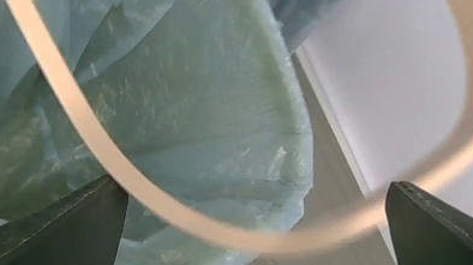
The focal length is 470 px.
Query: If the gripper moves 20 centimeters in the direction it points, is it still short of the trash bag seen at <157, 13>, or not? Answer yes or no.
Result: Yes.
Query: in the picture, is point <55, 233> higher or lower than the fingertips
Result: Lower.
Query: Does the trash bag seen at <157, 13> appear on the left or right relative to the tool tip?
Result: Left.
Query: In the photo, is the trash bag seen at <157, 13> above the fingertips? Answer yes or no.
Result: Yes.
